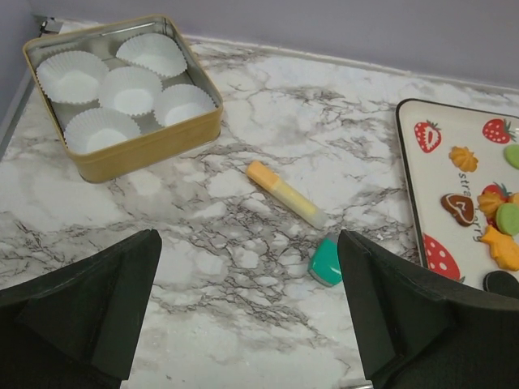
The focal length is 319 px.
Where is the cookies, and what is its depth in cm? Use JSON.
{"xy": [507, 219], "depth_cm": 43.0}
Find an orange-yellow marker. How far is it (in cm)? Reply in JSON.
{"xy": [284, 193], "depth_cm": 39.1}
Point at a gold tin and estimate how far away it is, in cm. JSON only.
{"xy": [146, 149], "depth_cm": 36.3}
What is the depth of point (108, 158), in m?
0.341
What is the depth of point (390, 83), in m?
0.538
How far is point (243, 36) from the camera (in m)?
0.515
